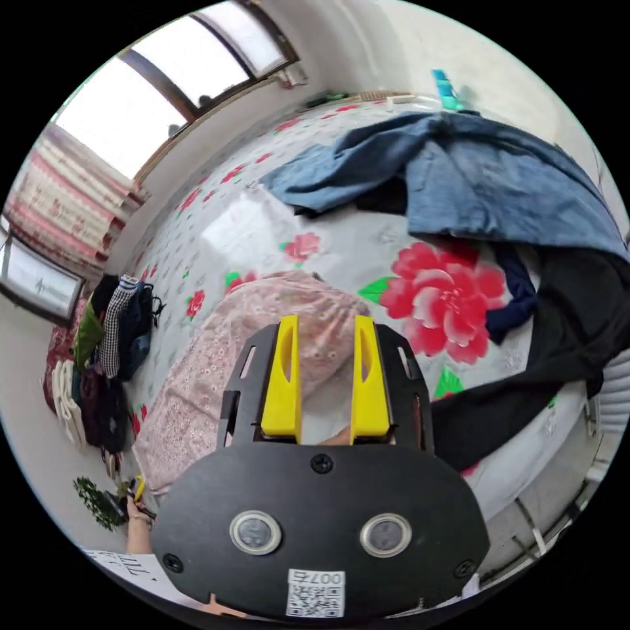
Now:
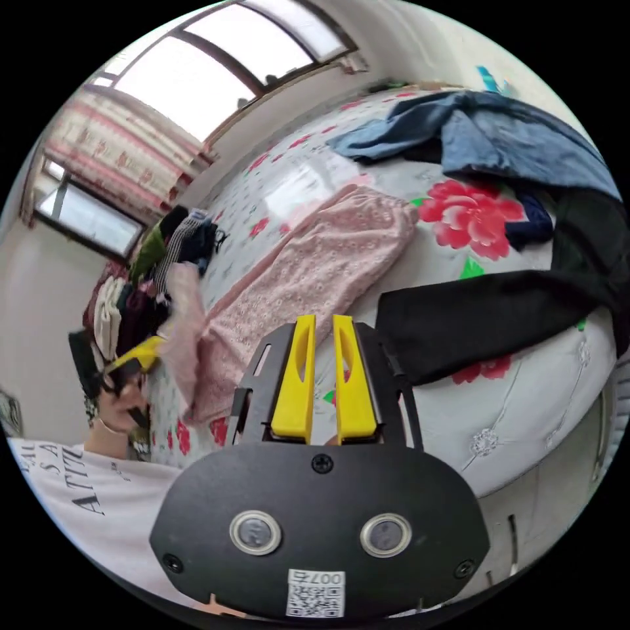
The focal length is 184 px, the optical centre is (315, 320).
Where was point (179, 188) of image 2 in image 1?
[112, 234]
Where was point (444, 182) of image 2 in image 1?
[411, 246]
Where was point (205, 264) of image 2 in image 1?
[146, 342]
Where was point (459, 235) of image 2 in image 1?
[433, 335]
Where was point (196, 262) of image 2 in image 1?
[137, 341]
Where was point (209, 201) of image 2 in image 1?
[143, 245]
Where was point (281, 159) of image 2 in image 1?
[214, 198]
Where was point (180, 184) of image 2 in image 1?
[112, 229]
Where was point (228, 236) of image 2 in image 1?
[165, 306]
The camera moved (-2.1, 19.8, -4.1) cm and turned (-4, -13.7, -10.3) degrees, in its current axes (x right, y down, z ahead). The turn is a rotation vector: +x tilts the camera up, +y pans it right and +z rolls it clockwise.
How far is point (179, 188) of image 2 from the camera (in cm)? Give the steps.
In image 1: (112, 234)
Lens distortion: too large to triangulate
Depth by eye ≈ 126.3 cm
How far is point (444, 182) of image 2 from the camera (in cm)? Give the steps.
In image 1: (411, 246)
Lens distortion: too large to triangulate
Depth by eye ≈ 28.7 cm
